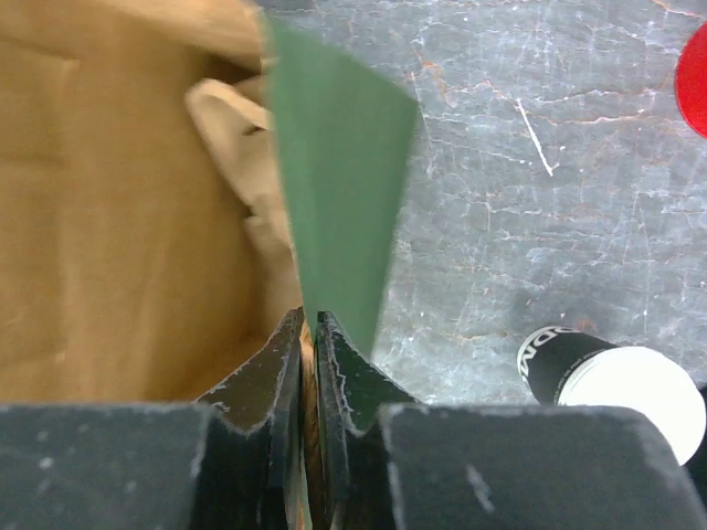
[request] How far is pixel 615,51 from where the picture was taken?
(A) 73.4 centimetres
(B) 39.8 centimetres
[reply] (B)
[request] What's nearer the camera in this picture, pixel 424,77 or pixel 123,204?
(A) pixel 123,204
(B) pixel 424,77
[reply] (A)
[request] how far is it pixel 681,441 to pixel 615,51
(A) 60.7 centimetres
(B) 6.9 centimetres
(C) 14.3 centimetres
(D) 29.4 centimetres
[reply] (D)
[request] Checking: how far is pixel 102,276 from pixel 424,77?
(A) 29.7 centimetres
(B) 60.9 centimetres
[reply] (A)
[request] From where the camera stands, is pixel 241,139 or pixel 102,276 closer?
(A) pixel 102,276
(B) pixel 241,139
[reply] (A)
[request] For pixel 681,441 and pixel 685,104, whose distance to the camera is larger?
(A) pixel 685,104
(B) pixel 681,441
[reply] (A)
